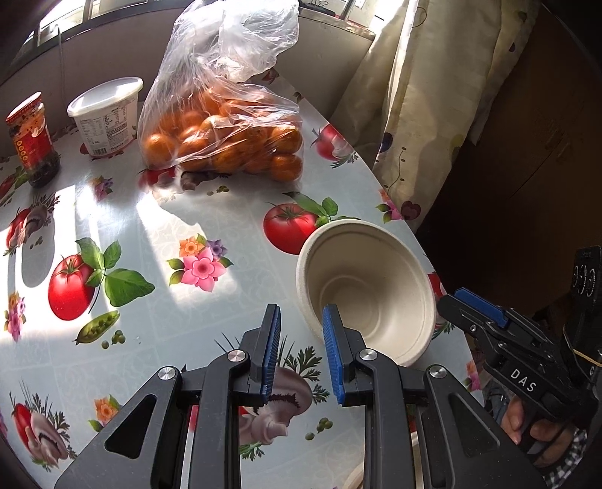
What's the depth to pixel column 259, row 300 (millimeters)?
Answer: 193 millimeters
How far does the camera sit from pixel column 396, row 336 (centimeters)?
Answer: 18.2 centimeters
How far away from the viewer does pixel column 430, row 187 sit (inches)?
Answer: 15.4 inches
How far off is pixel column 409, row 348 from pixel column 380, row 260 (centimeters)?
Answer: 9.0 centimeters
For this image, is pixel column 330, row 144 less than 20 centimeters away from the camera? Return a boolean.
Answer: false
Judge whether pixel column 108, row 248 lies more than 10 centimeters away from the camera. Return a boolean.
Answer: true
